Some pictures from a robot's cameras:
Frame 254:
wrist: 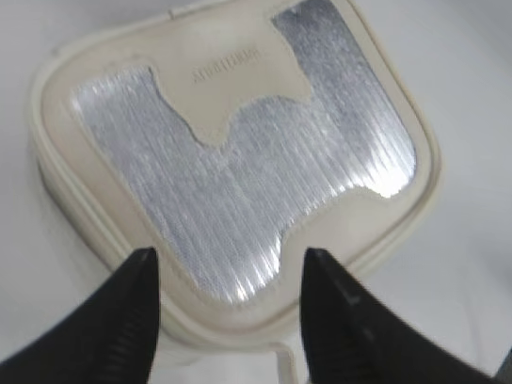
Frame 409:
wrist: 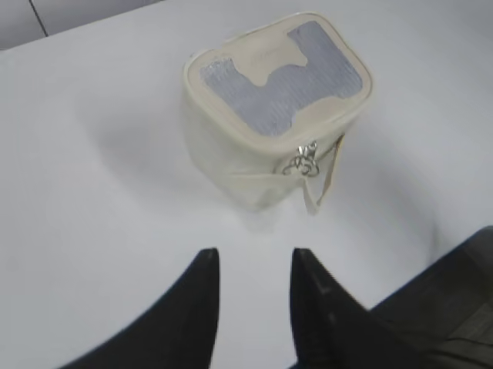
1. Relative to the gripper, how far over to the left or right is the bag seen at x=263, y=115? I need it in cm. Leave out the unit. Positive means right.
+1.1
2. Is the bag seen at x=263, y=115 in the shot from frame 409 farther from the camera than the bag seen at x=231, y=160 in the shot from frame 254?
yes
